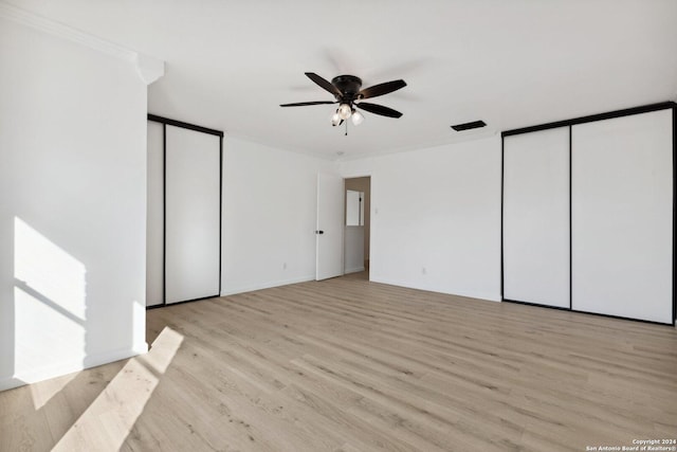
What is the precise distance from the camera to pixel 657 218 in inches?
153

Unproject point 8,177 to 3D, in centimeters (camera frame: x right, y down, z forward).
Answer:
(-229, -34, 222)

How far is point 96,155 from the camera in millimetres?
2602

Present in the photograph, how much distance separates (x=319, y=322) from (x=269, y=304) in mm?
1145

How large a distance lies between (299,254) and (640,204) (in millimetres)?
5206

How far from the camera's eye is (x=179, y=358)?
110 inches

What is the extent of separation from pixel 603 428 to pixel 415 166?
4.70 metres

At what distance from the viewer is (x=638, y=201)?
3980 millimetres

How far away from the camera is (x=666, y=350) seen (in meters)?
3.06

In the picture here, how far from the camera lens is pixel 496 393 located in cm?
227

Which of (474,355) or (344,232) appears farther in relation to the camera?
(344,232)

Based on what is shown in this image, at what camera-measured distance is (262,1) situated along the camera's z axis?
6.90ft

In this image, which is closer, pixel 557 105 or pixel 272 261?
pixel 557 105

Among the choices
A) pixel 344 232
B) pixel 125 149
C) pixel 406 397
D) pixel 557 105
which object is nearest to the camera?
pixel 406 397

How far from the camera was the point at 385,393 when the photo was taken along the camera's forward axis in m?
2.27

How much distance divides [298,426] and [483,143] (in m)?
4.90

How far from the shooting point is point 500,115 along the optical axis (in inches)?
169

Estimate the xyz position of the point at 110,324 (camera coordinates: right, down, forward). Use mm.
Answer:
(-1912, 825, 2680)

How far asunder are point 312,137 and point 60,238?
3723 millimetres

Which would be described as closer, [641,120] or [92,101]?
[92,101]

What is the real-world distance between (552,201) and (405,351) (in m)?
3.28

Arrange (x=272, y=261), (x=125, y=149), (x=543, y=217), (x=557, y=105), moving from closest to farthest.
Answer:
1. (x=125, y=149)
2. (x=557, y=105)
3. (x=543, y=217)
4. (x=272, y=261)

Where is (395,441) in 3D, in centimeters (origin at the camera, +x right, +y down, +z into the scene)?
(31, 119, 176)
